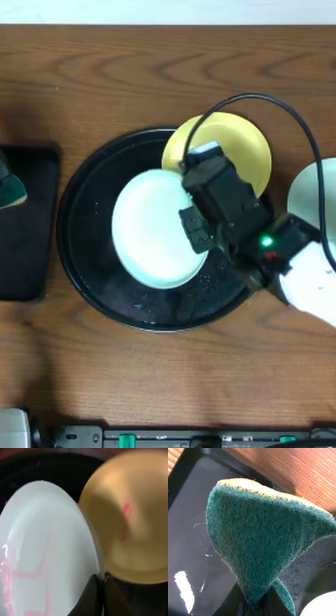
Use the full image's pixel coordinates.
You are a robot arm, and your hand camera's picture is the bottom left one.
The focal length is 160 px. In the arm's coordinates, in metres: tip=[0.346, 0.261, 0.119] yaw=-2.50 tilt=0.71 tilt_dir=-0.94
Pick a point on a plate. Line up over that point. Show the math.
Plate: at (41, 564)
Spot straight below the gripper: (96, 580)
Gap right in the image ≈ -0.043 m
Gap up in the image ≈ 0.015 m
Image right, in the arm's axes = (cos(yaw), sin(yaw)) = (cos(-2.50), sin(-2.50)) = (-0.801, -0.598)
Image up, in the arm's axes = (-sin(yaw), cos(yaw)) = (0.598, -0.801)
Move = gap right × image right + gap up × image up = -0.043 × (-0.801, -0.598) + 0.015 × (0.598, -0.801) = (0.043, 0.014) m
New position = tip + move = (0.346, 0.261) + (0.043, 0.014) = (0.389, 0.275) m
Distance to move = √(0.043² + 0.014²) = 0.045 m
Lined up before the move (within 0.02 m)? 0.045 ≥ 0.02, so no
